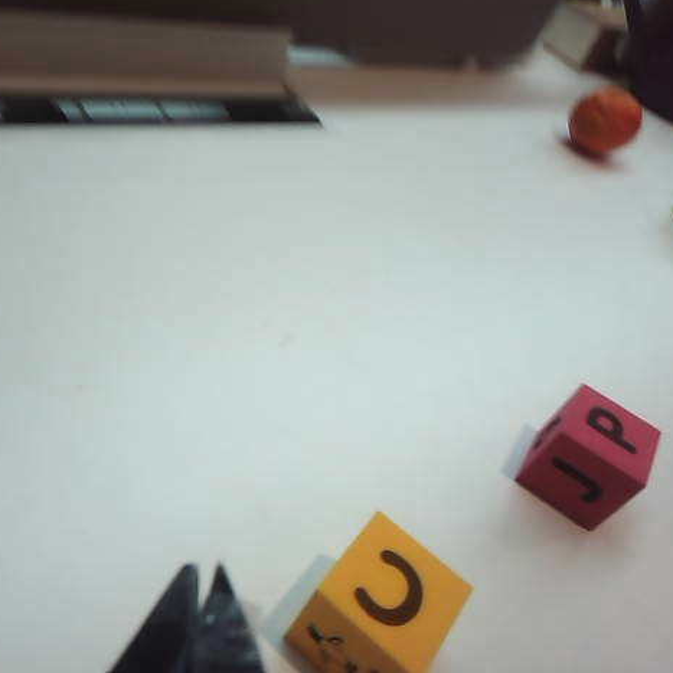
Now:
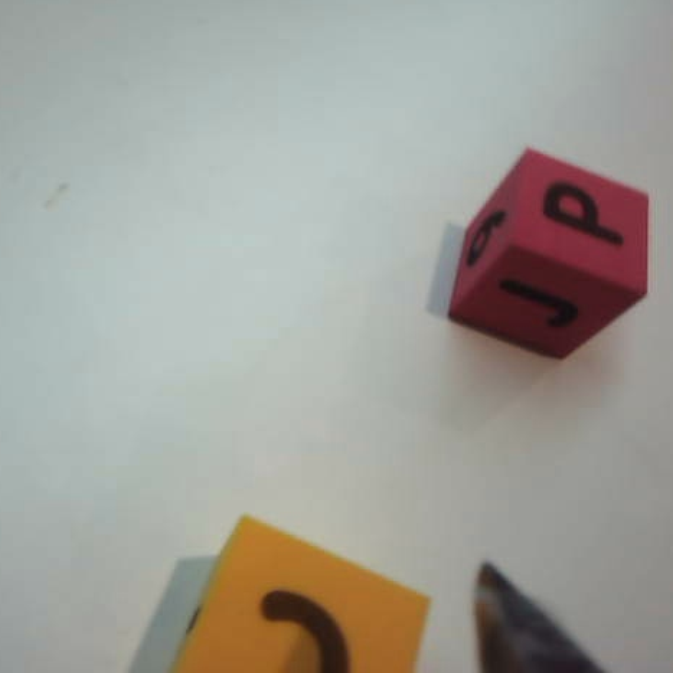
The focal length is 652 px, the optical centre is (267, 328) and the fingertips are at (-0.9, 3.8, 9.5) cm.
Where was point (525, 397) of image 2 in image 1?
[561, 544]
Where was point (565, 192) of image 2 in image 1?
[603, 414]
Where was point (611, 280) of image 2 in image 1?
[624, 472]
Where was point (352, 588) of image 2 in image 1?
[431, 566]
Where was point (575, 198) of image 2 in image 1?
[609, 419]
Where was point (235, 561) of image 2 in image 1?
[369, 531]
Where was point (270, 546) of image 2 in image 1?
[389, 530]
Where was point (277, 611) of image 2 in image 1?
[388, 560]
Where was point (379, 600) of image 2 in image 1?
[444, 577]
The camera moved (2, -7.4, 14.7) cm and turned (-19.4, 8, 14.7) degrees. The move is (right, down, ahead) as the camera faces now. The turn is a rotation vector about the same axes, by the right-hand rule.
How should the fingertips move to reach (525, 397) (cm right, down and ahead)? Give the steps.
In image 1: (561, 544)
Lens distortion: small
Corrected for the turn = (561, 544) rotated by (19.4, -8, -14.7) degrees = (464, 250)
Shift in y = 250 - 397 = -147 px
Pixels from centre = 250 - 328 = -78 px
Depth = (focal length * move down - pixels from centre * move ahead) / shift = (652 * (-7.4) - (-78) * 14.7) / (-147) = (-4824.8 - (-1146.6)) / (-147) = -3678.2 / (-147) = 25.0 cm
Right of the camera = (x - centre x) * depth / focal length = (525 - 267) * 25.0 / 652 = 9.9 cm
Down from the camera = (y - centre y) * depth / focal length = (397 - 328) * 25.0 / 652 = 2.6 cm
Offset = (right, down, depth) - fingertips = (9.9, 2.6, 25.0) - (-0.9, 3.8, 9.5) = (10.8, -1.2, 15.5) cm
If I closed now, would that point be between the fingertips? no
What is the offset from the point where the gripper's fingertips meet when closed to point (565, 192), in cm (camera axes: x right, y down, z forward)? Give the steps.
In image 1: (603, 414)
Lens distortion: small
Corrected for the turn = (603, 414) rotated by (19.4, -8, -14.7) degrees = (486, 119)
Shift in x = 486 - 565 = -79 px
Pixels from centre = 486 - 267 = 219 px
Depth = (focal length * move right - pixels from centre * move ahead) / shift = (652 * 2 - 219 * 14.7) / (-79) = (1304 - 3219.3) / (-79) = -1915.3 / (-79) = 24.2 cm
Right of the camera = (x - centre x) * depth / focal length = (565 - 267) * 24.2 / 652 = 11.1 cm
Down from the camera = (y - centre y) * depth / focal length = (192 - 328) * 24.2 / 652 = -5.0 cm
Offset = (right, down, depth) - fingertips = (11.1, -5.0, 24.2) - (-0.9, 3.8, 9.5) = (12.0, -8.8, 14.7) cm
If I closed now, would that point be between the fingertips? no
